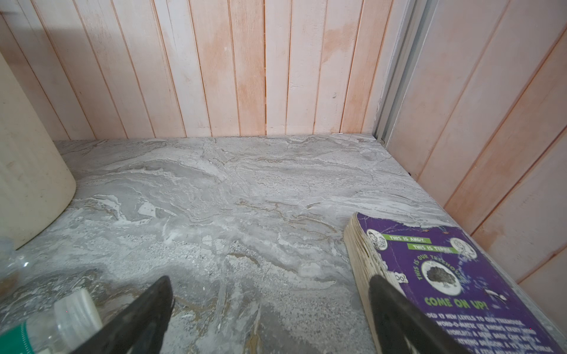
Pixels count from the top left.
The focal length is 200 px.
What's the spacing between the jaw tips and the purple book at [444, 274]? Roughly 18.3 centimeters.
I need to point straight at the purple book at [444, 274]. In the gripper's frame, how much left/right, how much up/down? You'd move 15.9 centimeters to the right and 6.9 centimeters down.
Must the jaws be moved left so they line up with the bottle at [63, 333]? yes
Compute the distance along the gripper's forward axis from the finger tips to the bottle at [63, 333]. Looks like 1.9 centimeters.
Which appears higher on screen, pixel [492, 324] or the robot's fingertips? The robot's fingertips are higher in the picture.
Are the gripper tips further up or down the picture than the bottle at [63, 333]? In the picture, the gripper tips appear further up.
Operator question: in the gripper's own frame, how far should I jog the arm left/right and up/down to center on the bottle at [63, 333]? To center the bottle at [63, 333] on the tool axis, the gripper moves 14.8 centimeters to the left and 7.5 centimeters down.
